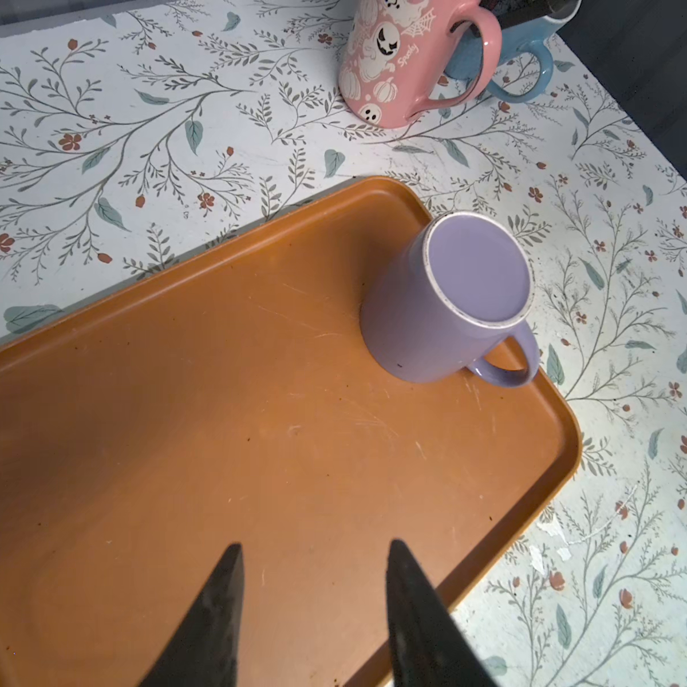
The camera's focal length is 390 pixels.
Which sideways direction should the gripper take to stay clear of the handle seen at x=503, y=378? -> left
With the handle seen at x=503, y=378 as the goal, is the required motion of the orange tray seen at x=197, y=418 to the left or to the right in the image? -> right
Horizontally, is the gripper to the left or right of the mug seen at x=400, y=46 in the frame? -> left
